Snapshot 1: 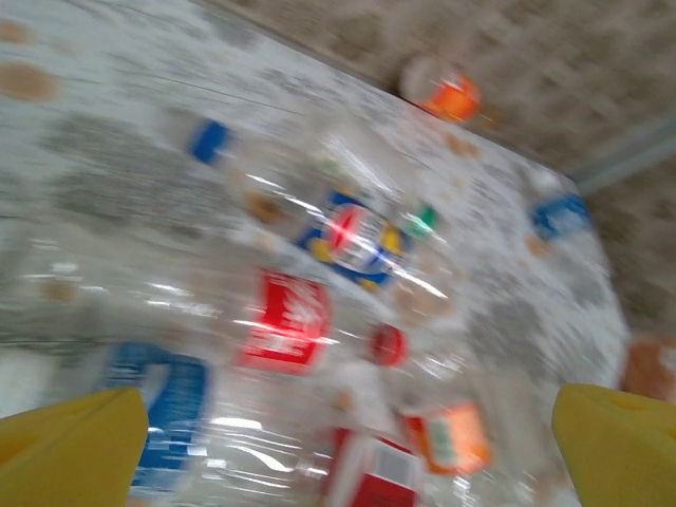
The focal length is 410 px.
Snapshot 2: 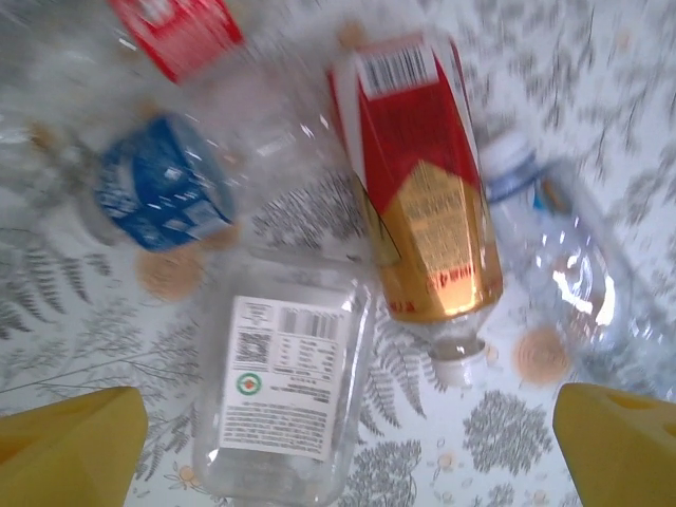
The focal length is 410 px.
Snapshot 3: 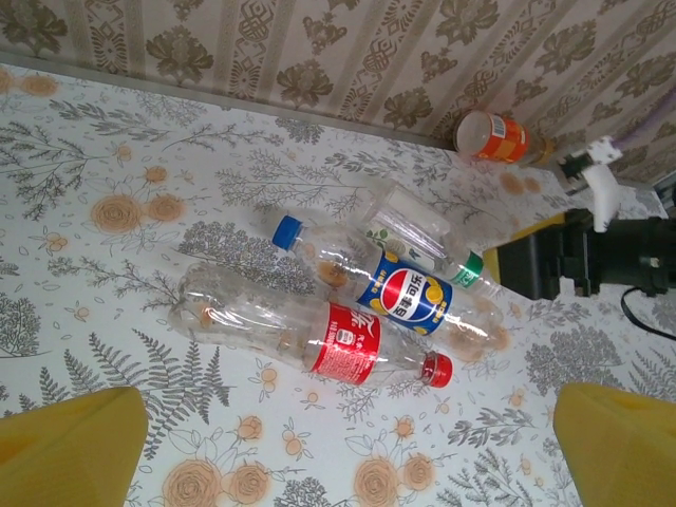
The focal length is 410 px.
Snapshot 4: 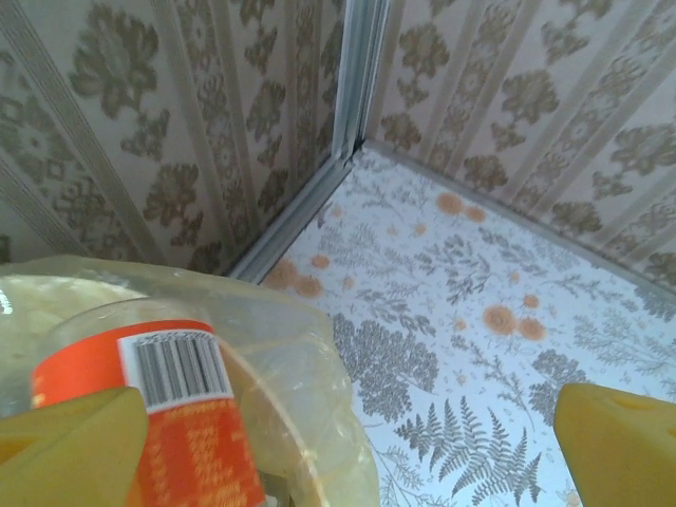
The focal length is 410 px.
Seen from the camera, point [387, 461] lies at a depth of 42.4cm.
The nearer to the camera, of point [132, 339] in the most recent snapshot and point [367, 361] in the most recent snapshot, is point [132, 339] in the most recent snapshot.
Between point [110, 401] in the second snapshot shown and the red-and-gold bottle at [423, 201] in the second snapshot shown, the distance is 15.1cm.
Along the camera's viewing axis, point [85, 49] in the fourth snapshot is 23.8cm out.
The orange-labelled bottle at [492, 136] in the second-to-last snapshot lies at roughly 52.1cm from the camera.
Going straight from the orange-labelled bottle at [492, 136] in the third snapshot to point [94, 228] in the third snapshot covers 45.6cm.
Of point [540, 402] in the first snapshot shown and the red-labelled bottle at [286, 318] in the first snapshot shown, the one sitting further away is point [540, 402] in the first snapshot shown.
